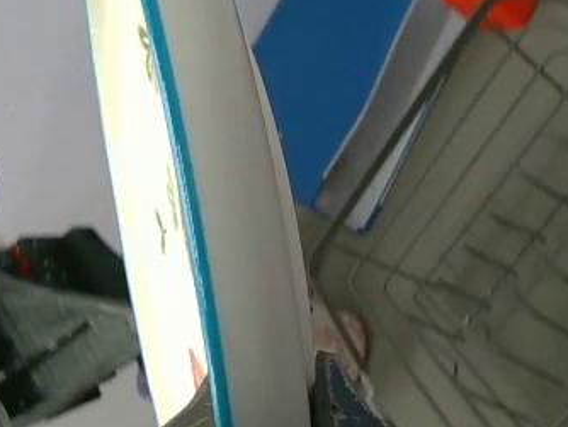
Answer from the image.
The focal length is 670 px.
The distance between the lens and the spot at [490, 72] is 60.5 centimetres.
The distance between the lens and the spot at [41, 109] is 80.4 centimetres.
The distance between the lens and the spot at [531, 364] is 45.2 centimetres.
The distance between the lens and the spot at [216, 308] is 7.9 centimetres.
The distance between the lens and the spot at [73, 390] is 29.4 centimetres.
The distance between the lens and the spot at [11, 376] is 29.4 centimetres.
